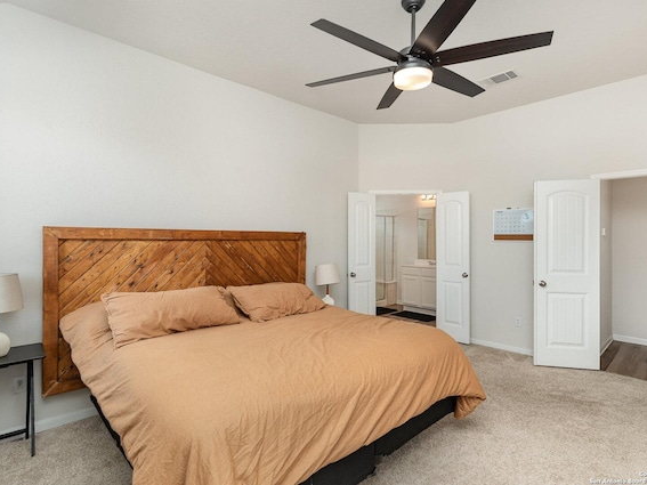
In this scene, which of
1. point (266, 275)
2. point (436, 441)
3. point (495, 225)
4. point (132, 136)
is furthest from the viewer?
point (495, 225)

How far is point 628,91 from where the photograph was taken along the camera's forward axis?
3741 mm

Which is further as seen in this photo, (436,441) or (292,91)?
(292,91)

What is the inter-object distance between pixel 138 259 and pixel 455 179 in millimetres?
4033

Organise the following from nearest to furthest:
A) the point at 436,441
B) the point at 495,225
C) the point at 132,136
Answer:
1. the point at 436,441
2. the point at 132,136
3. the point at 495,225

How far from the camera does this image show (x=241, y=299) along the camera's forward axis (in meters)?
3.16

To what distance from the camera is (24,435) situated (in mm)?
2597

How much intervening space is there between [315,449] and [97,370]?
1435 millimetres

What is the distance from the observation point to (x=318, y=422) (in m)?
1.67

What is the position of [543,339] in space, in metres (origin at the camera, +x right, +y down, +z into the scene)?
(2.46, 1.08, 4.08)

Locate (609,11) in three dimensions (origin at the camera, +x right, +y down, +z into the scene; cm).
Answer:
(200, -161, 256)

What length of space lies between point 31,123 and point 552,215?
4940 mm

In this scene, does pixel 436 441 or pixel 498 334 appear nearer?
pixel 436 441

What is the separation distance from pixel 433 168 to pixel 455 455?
3714 mm

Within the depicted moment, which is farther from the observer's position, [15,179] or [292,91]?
[292,91]

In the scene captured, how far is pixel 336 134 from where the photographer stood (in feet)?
15.9

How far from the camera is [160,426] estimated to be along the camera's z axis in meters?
1.49

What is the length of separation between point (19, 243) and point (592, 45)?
15.5 feet

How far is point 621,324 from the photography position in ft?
16.4

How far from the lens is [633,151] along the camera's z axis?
3739 millimetres

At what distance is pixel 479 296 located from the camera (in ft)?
16.0

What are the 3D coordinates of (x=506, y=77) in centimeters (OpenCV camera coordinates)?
(183, -166, 365)

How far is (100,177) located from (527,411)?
3.97 m
